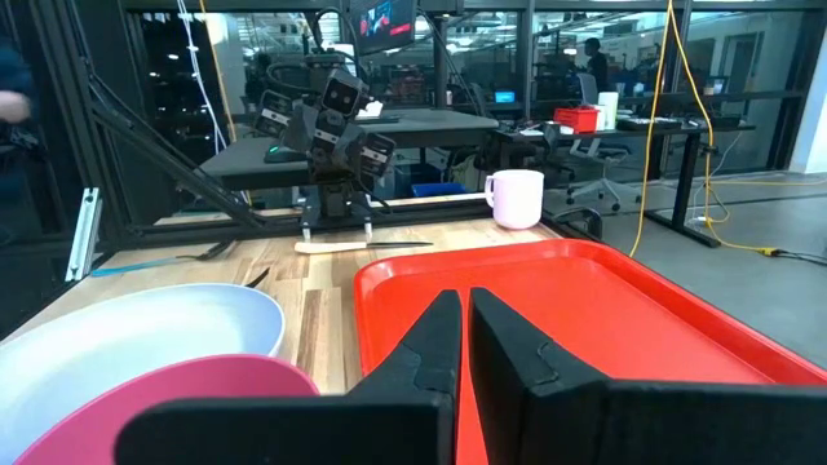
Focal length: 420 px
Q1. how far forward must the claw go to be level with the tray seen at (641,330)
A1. 27.1 centimetres

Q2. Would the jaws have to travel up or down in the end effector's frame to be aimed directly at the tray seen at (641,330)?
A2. down

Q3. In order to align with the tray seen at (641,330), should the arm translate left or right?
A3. right

